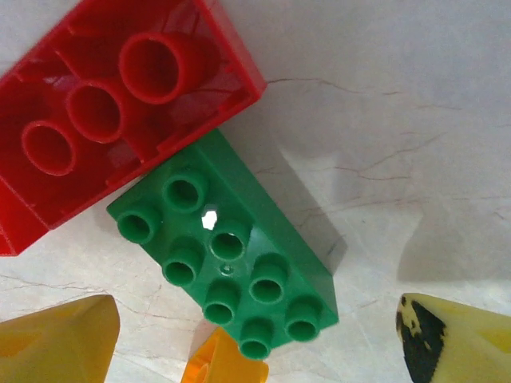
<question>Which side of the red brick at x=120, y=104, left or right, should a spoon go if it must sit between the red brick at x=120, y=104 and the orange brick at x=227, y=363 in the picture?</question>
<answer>right</answer>
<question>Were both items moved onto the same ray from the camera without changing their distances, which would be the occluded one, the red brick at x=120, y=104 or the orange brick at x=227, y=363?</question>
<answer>the orange brick</answer>
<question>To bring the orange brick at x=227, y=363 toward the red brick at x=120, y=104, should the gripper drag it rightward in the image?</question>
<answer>no</answer>
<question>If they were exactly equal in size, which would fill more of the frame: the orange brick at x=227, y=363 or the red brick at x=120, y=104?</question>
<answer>the red brick</answer>
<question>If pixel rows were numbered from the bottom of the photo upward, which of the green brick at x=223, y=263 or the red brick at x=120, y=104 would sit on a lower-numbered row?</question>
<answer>the green brick</answer>
